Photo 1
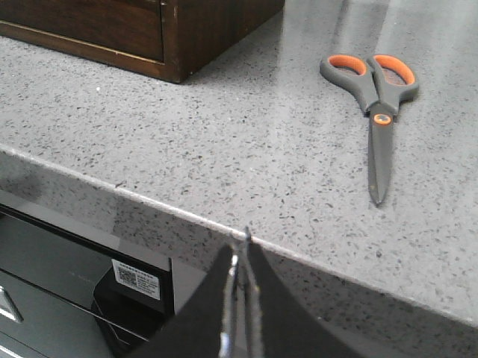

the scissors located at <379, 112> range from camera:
0.269 m
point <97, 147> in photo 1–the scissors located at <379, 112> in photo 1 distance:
0.196 m
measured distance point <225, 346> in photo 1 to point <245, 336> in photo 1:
0.043 m
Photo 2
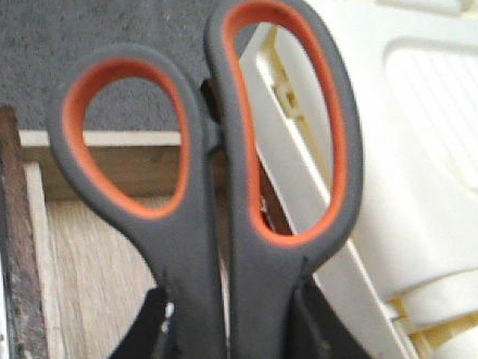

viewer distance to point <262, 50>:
0.263 m
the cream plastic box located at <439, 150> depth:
0.215 m
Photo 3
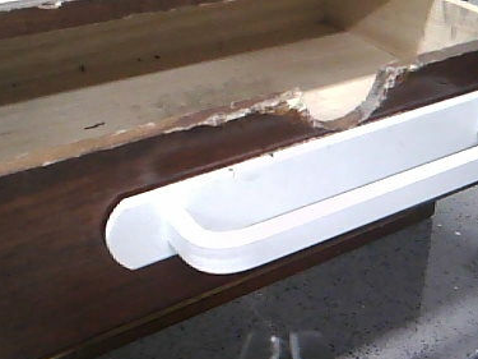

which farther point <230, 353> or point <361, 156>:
point <230, 353>
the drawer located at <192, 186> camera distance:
0.229 m
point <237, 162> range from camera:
0.241 m
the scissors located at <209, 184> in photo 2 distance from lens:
0.115 m
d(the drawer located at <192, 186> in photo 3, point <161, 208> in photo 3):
0.014 m
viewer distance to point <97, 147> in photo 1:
0.223 m
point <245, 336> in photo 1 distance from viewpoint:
0.105 m
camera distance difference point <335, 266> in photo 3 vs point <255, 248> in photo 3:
0.236 m
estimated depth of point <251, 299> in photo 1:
0.084 m
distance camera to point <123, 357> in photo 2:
0.086 m
